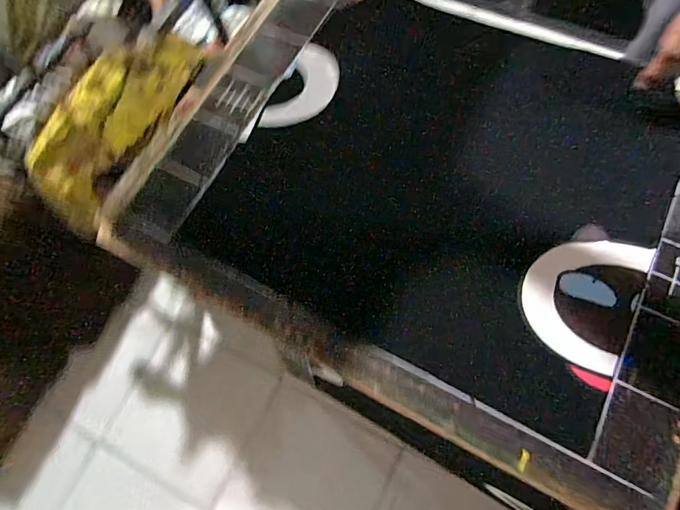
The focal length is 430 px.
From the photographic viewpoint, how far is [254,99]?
68.9 centimetres

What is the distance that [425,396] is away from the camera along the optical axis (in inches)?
20.16

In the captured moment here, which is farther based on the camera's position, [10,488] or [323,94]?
[10,488]

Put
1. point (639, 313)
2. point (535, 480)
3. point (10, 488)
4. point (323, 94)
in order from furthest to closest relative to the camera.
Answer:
1. point (10, 488)
2. point (323, 94)
3. point (639, 313)
4. point (535, 480)

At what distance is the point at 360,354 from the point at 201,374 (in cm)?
93.8

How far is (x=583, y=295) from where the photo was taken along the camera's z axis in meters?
0.540

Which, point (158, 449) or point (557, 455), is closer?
point (557, 455)

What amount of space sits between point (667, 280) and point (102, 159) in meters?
0.864

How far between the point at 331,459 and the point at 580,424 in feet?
3.004

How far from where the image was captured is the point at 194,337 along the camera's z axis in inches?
52.64

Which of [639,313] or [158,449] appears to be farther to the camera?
[158,449]

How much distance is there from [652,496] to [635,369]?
0.433 feet

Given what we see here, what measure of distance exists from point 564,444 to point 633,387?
0.349ft

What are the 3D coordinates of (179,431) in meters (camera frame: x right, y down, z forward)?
(-0.473, 0.521, 1.258)

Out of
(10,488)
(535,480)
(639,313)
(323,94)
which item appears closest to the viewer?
(535,480)

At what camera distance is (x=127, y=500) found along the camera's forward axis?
1196 millimetres

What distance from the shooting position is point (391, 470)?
1238mm

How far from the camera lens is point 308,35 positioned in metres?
0.741

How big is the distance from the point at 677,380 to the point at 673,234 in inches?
7.43

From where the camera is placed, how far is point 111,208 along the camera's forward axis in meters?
0.623

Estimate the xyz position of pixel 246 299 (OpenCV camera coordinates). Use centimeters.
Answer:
(-12.5, 6.0, 57.2)

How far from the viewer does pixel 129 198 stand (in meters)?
0.634

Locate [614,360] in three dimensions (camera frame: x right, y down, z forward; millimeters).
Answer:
(326, 126, 506)
